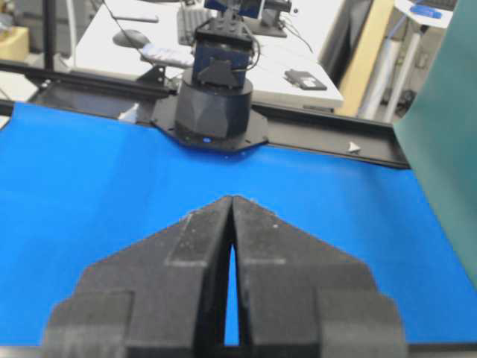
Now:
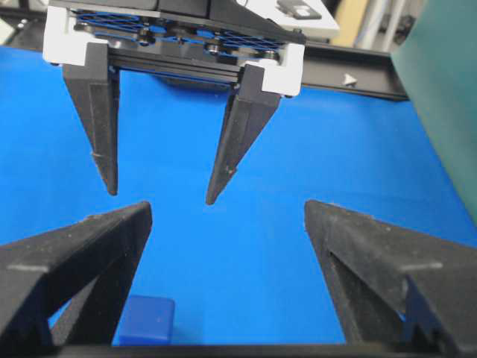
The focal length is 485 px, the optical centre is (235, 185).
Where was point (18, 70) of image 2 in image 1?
[40, 126]
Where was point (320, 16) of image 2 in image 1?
[325, 88]
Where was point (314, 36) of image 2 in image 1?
[319, 106]
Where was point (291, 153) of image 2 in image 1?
[296, 214]
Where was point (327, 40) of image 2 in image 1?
[332, 110]
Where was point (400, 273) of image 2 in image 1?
on the gripper
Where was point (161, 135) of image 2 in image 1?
[172, 192]
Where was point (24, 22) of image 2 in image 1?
[48, 81]
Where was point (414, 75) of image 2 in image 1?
[414, 146]
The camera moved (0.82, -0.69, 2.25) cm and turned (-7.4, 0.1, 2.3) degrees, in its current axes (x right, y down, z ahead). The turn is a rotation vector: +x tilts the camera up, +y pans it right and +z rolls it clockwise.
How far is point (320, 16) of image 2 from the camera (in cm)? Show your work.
Match in image 1: (325, 88)
Lens distortion: small
Corrected for the turn = (325, 88) rotated by (7.4, -0.1, -2.3) degrees = (322, 17)
Parallax in x = 322 - 320 = 2 px, too small to triangulate
Estimated depth ~ 115.9 cm
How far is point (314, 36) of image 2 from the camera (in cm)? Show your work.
Match in image 1: (319, 106)
Lens distortion: small
Corrected for the turn = (319, 106) rotated by (7.4, -0.1, -2.3) degrees = (316, 37)
Parallax in x = 316 - 314 = 2 px, too small to triangulate
Estimated depth ~ 112.5 cm
